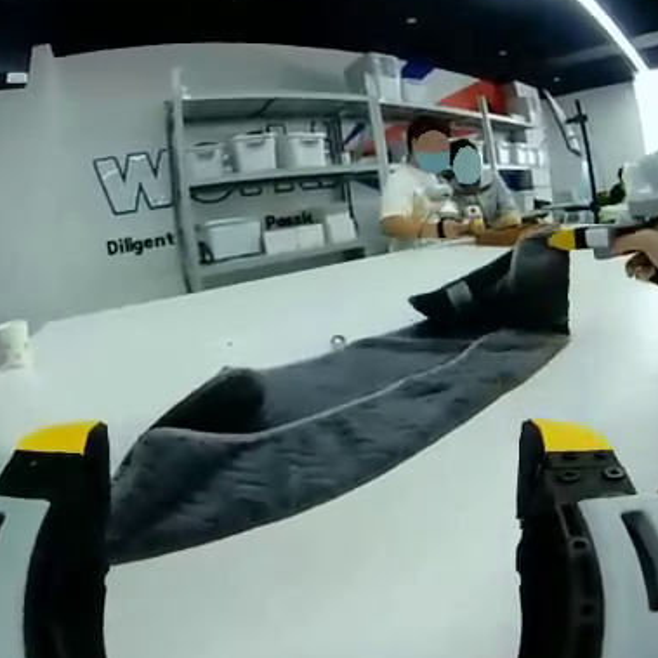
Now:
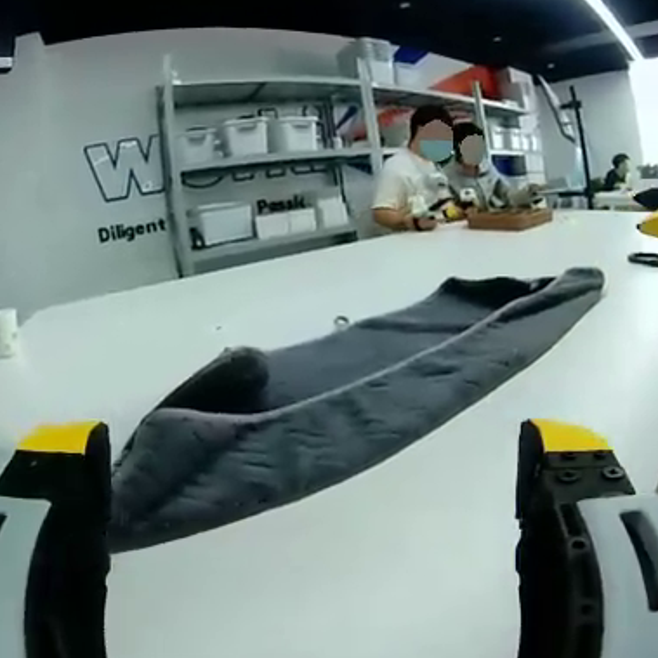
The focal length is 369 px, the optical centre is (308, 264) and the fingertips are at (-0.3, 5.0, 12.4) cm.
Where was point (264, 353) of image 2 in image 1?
[259, 373]
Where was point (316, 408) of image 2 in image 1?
[308, 428]
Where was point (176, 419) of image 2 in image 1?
[172, 438]
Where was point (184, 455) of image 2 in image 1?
[180, 473]
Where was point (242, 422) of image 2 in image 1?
[236, 442]
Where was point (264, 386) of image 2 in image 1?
[262, 404]
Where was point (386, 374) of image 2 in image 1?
[378, 396]
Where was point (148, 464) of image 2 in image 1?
[144, 482]
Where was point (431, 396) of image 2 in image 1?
[421, 415]
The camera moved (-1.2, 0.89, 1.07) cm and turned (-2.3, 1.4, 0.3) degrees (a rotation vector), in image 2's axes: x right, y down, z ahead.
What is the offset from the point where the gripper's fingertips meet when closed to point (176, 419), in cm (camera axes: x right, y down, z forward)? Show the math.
In image 1: (172, 438)
Lens distortion: too large to triangulate
Depth ≈ 23.6 cm
Right of the camera ≈ -9.5 cm
Down from the camera ≈ 11.1 cm
From the fingertips = (right, down, depth) - fingertips = (-9.5, 11.1, 23.6) - (-0.3, 5.0, 12.4) = (-9.2, 6.1, 11.2) cm
Would the fingertips close on that exact spot? no
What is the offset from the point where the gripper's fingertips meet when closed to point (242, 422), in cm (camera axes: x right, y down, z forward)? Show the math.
In image 1: (236, 442)
Lens distortion: large, but it mostly cancels out here
Without the rotation = (236, 442) rotated by (2.3, -1.4, -0.3) degrees = (229, 425)
Parallax in x = 229 - 242 = -13 px
Pixels from centre = 229 - 308 = -79 px
Depth = (focal length × move right - pixels from centre × move ahead) / parallax = (369 × (-1.2) - (-79) × 1.07) / (-13) = (-442.8 - (-84.53)) / (-13) = -358.27 / (-13) = 27.6 cm
Right of the camera ≈ -5.4 cm
Down from the camera ≈ 12.8 cm
From the fingertips = (right, down, depth) - fingertips = (-5.4, 12.8, 27.6) - (-0.3, 5.0, 12.4) = (-5.1, 7.8, 15.2) cm
Would the fingertips close on that exact spot? no
